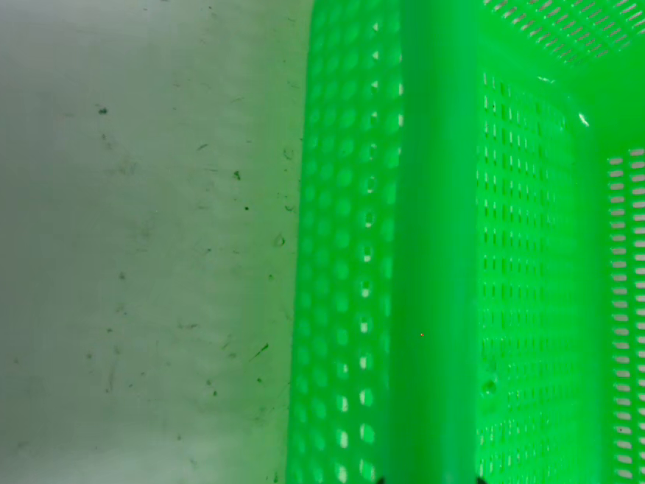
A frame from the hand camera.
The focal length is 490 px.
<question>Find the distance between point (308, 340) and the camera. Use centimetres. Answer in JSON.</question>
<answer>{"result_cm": 16.0}</answer>
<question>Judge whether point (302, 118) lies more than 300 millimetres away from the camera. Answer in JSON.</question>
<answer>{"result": false}</answer>
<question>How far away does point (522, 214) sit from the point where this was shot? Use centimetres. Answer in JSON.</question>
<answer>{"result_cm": 23.8}</answer>
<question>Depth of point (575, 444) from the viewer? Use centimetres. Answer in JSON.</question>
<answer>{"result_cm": 25.1}</answer>
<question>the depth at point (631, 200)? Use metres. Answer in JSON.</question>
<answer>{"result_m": 0.262}</answer>
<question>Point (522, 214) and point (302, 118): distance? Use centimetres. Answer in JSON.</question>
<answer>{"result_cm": 12.5}</answer>
